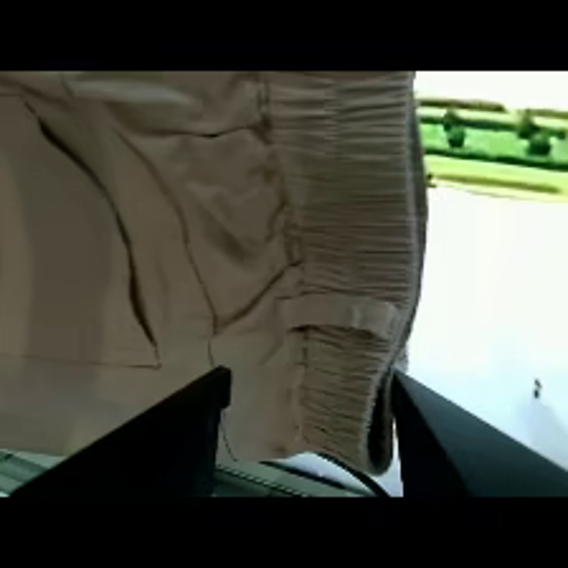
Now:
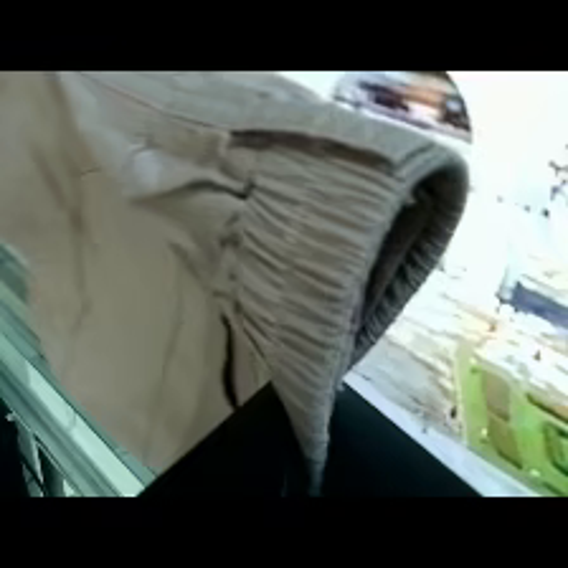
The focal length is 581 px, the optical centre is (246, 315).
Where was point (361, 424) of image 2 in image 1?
on the gripper
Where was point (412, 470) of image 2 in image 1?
on the gripper
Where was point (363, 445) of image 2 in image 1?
on the gripper
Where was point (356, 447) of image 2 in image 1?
on the gripper
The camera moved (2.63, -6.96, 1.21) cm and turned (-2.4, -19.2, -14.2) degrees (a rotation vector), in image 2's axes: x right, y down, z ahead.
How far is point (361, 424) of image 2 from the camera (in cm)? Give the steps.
In image 1: it moves with the camera, so can't triangulate
Depth by eye ≈ 12.5 cm
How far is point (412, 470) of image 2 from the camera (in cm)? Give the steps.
In image 1: it moves with the camera, so can't triangulate
Depth by eye ≈ 10.5 cm
